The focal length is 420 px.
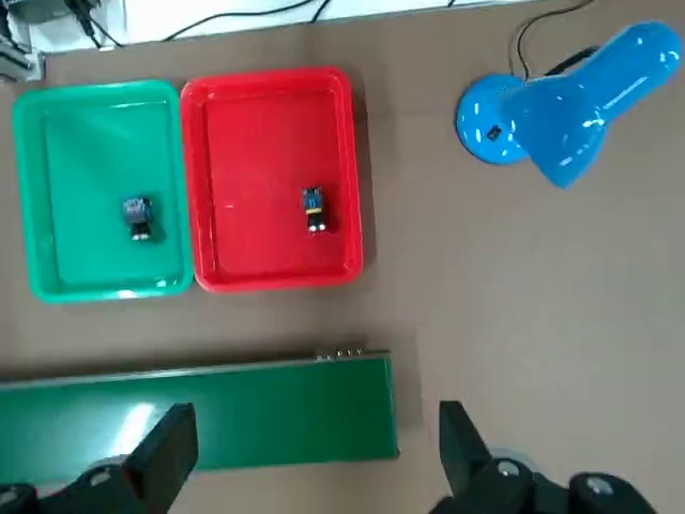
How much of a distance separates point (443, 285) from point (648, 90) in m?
0.386

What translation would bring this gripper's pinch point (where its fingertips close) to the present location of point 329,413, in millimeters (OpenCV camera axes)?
(-13, 172, 449)

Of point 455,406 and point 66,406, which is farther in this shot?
point 66,406

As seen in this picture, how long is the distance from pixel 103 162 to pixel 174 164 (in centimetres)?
11.9

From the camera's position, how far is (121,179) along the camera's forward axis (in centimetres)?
66.7

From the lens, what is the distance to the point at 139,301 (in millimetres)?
675

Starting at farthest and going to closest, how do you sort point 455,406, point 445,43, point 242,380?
point 445,43 → point 242,380 → point 455,406

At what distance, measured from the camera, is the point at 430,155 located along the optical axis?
2.161 ft

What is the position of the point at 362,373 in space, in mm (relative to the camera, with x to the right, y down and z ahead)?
(27, 166, 602)

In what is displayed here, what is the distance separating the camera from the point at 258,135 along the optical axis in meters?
0.659

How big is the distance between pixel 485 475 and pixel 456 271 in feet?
1.935

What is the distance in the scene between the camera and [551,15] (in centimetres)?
64.8

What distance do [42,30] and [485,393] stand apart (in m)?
0.925

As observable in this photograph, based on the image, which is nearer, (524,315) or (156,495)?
(156,495)

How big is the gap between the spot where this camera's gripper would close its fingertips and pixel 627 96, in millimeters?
355

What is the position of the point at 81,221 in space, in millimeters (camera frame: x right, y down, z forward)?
(-428, -62, 671)

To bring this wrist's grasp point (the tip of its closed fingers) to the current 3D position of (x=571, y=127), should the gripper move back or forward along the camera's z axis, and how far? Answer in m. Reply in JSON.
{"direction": "forward", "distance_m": 0.197}

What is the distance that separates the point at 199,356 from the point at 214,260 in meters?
0.159

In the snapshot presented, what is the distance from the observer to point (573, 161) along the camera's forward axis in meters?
0.359

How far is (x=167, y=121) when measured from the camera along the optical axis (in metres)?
0.661

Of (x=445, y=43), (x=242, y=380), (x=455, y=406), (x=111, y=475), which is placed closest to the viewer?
(x=111, y=475)

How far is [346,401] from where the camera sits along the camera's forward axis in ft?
1.982

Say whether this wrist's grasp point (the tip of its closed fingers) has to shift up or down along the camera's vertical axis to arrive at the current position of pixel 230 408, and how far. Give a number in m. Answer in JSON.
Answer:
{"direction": "down", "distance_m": 0.166}

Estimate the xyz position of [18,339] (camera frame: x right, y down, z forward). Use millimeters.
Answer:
(-539, 134, 681)

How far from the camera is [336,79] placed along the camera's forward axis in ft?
2.044

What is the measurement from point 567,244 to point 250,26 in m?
0.615

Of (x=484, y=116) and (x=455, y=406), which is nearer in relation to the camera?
(x=455, y=406)
